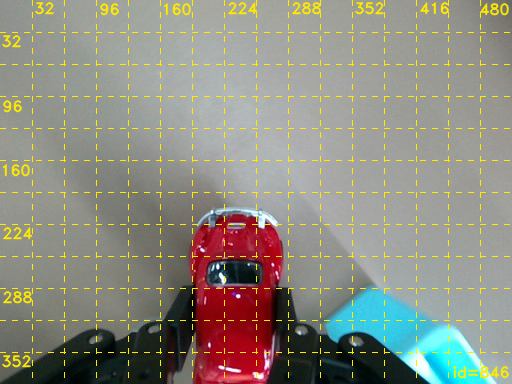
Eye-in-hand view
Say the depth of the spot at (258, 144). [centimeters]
27.4
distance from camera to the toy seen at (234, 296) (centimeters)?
13.5
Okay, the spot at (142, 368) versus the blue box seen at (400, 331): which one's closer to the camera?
spot at (142, 368)
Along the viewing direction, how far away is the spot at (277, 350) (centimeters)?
13.5
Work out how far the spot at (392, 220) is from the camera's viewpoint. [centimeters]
29.8
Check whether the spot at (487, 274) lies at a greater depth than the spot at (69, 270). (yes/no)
yes
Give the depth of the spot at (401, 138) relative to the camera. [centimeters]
29.2
